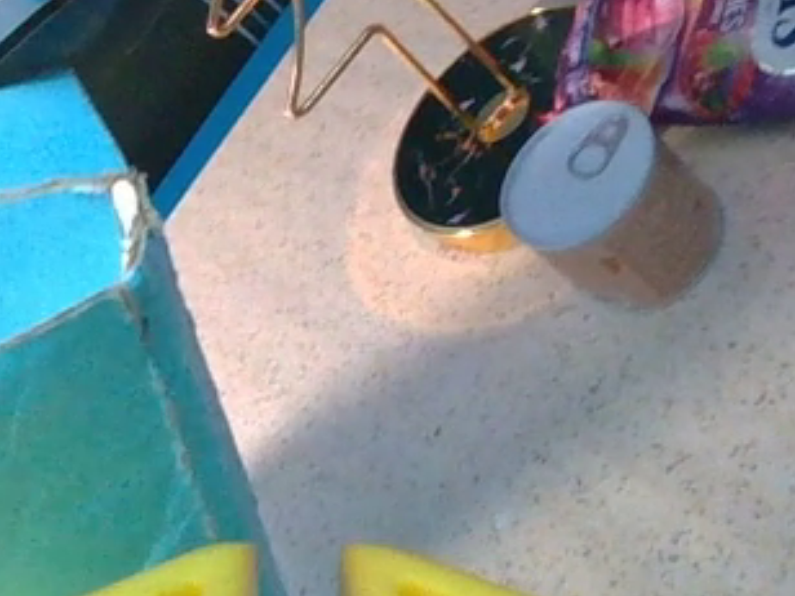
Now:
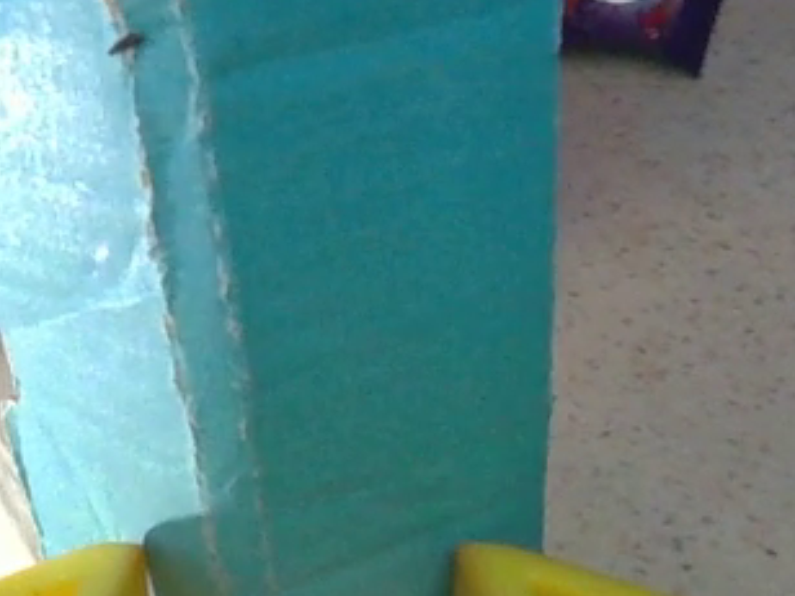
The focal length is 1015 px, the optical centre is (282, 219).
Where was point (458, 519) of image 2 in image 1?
moved
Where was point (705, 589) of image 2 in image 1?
out of view
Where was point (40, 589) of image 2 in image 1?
on the gripper
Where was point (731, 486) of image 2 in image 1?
out of view
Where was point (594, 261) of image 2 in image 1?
out of view
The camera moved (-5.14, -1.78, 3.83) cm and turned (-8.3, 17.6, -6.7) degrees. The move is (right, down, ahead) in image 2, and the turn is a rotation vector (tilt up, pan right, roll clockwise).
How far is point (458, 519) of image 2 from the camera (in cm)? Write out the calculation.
Same point in image 1: it moved, so can't triangulate
Estimated depth ≈ 8.8 cm
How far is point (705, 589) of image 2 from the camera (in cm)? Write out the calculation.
Same point in image 1: out of view, so can't triangulate
Estimated depth ≈ 32.5 cm
